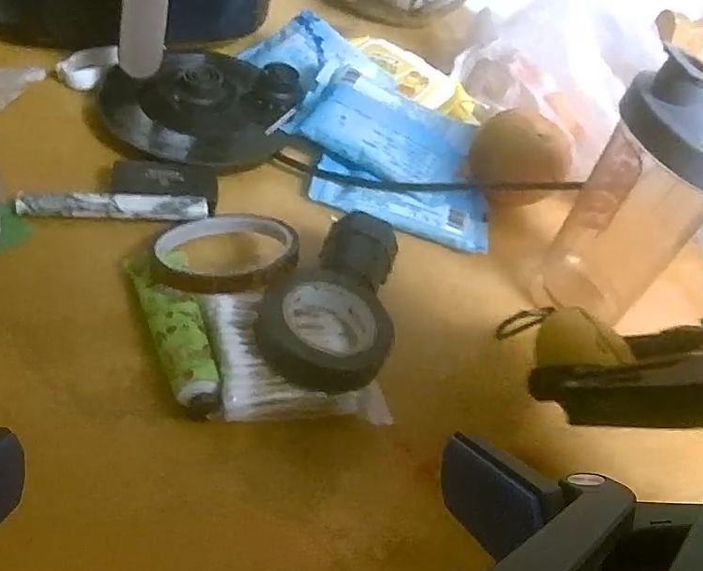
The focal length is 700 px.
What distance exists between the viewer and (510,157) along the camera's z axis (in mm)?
401

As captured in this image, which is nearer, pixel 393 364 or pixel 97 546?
pixel 97 546

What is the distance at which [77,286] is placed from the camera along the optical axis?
0.297 metres

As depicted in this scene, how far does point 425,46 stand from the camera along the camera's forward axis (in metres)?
0.543

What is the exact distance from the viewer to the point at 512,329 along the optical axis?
0.370m

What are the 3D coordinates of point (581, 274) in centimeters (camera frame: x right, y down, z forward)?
(12.6, -0.6, 36.4)

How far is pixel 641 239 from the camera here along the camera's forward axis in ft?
1.090

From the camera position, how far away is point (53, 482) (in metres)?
0.238

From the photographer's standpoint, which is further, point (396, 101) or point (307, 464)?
point (396, 101)

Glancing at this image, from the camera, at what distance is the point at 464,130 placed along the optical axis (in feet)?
1.338

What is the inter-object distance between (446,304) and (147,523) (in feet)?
0.636

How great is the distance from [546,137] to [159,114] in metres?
0.230

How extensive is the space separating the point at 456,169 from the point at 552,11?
0.511 ft

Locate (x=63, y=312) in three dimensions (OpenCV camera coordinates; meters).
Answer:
(-0.127, 0.012, 0.287)

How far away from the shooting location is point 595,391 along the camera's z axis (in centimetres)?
28.4

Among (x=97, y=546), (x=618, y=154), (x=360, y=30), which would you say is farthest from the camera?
(x=360, y=30)

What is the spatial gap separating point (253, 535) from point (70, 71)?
29.4cm

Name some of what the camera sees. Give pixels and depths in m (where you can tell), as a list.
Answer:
- brown fruit (522,146): 0.401 m
- cotton swab pack (270,395): 0.280 m
- amber tape ring (223,254)
- green tube (172,342): 0.282 m
- case (578,338)
- black tape roll (321,333): 0.303 m
